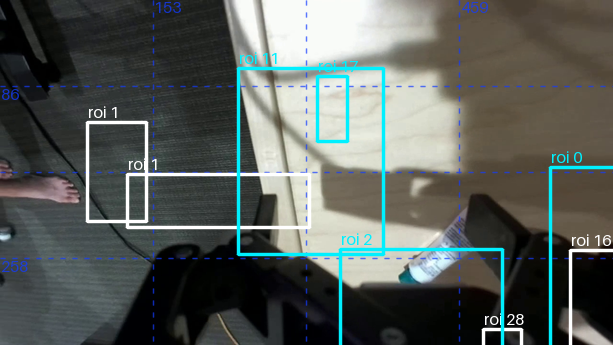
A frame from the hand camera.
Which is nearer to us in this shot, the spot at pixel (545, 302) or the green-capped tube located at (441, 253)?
the spot at pixel (545, 302)
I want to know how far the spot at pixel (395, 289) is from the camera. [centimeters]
9.6cm
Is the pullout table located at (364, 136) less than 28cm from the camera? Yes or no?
yes
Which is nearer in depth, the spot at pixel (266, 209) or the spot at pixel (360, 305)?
the spot at pixel (360, 305)
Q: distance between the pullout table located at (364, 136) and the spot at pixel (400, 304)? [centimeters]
11.9cm
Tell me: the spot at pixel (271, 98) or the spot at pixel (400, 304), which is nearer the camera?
the spot at pixel (400, 304)
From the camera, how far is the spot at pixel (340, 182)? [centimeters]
21.0cm
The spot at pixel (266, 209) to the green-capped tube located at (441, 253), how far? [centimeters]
11.4cm
